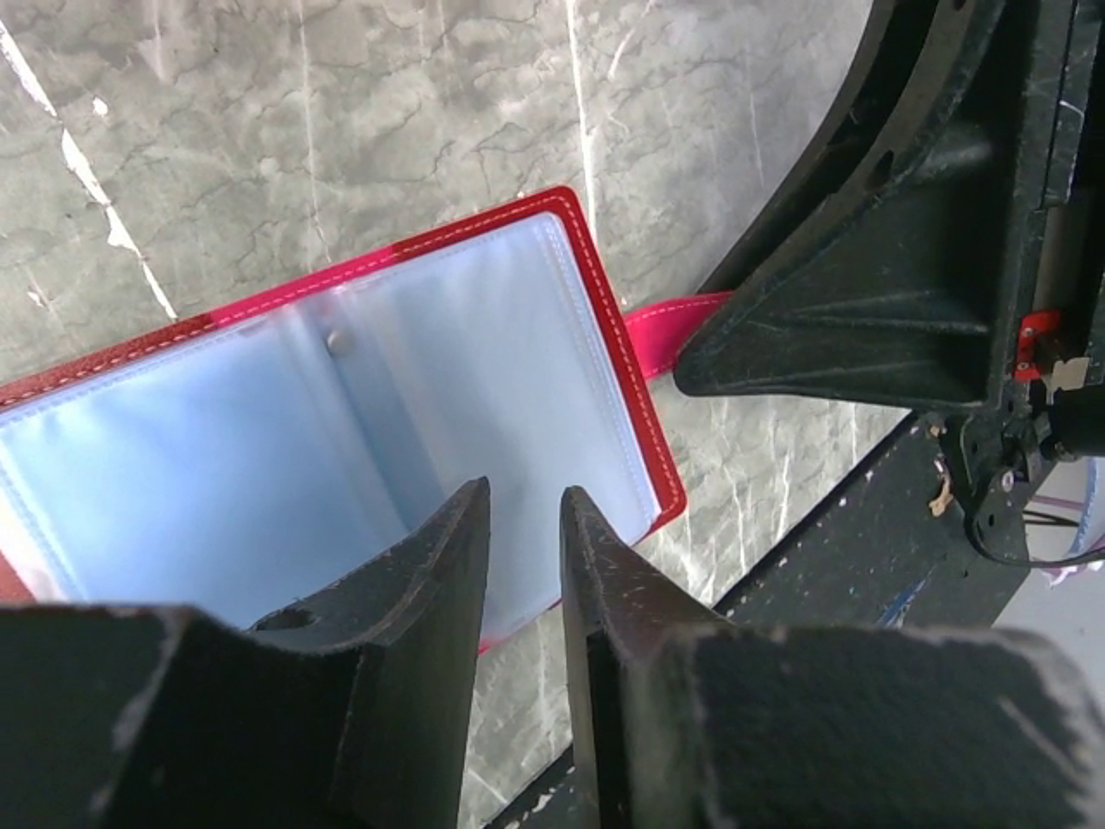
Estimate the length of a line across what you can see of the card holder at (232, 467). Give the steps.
Actual size ≈ 14.5 cm
Opposite edges: (37, 592), (624, 377)
Apparent size = √((624 - 37)² + (592 - 377)²) = 625 px
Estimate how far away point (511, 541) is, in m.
0.180
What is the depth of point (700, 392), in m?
0.192
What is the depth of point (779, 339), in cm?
17.5
